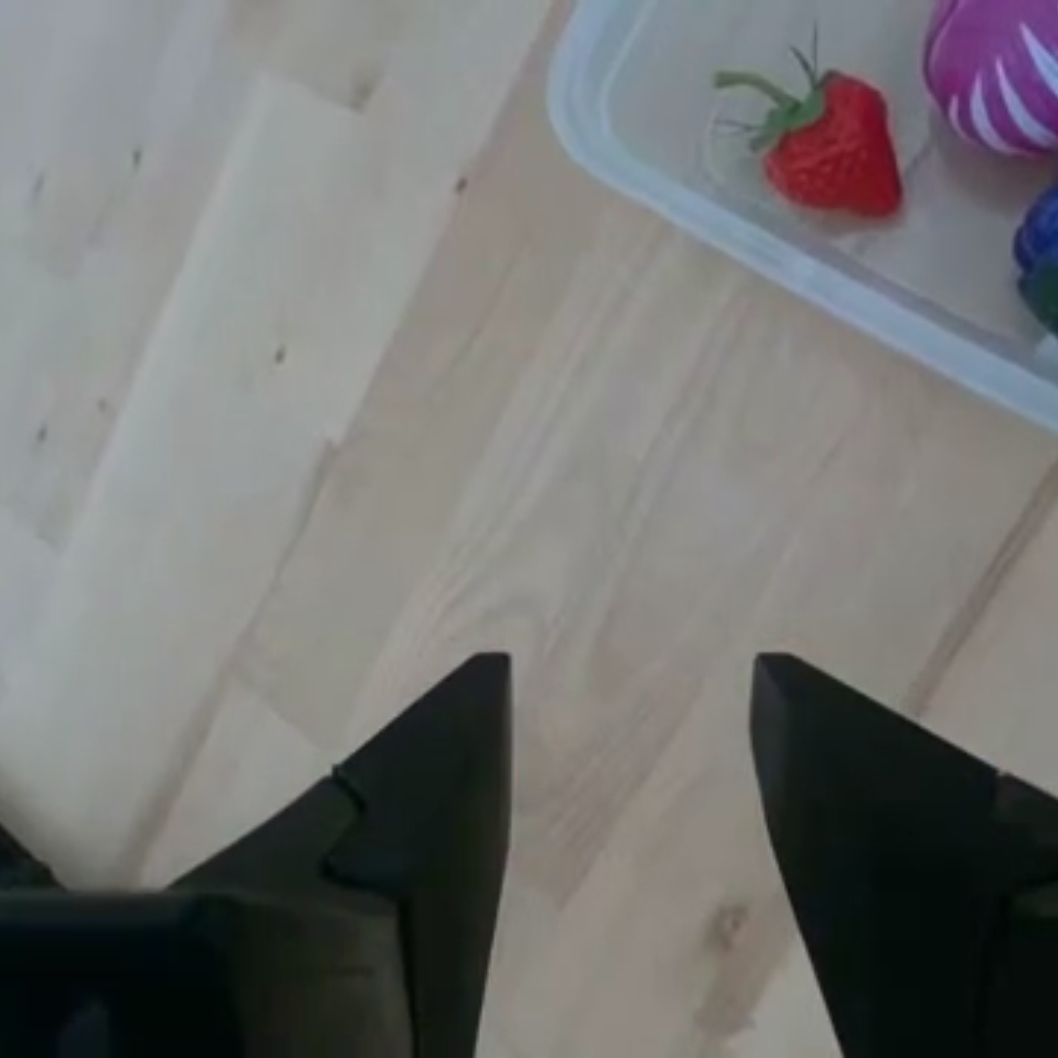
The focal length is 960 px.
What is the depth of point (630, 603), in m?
0.276
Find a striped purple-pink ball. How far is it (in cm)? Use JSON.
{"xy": [1044, 69], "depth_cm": 19.5}
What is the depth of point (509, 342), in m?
0.290
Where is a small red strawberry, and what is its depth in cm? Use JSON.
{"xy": [821, 136], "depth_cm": 22.7}
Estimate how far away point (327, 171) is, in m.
0.314
